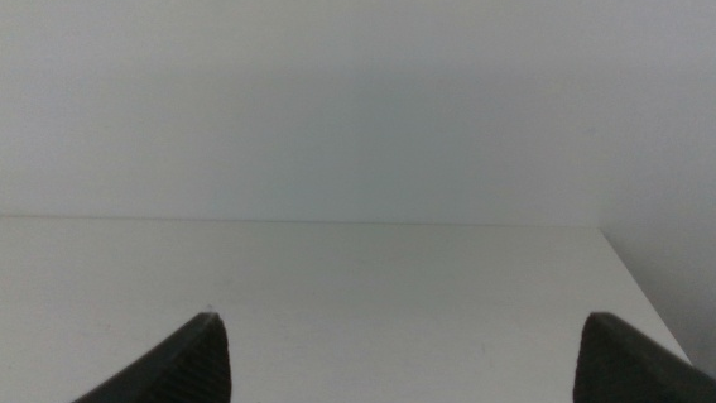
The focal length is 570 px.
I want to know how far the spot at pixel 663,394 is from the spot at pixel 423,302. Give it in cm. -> 43.7 centimeters
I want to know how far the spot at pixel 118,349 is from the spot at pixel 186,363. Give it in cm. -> 40.1 centimeters
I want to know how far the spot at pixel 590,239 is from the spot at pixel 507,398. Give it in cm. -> 29.9 centimeters
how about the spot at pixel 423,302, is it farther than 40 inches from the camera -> No
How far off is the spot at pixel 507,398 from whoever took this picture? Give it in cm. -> 40.4 centimeters
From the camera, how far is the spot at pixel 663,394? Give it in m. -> 0.087 meters
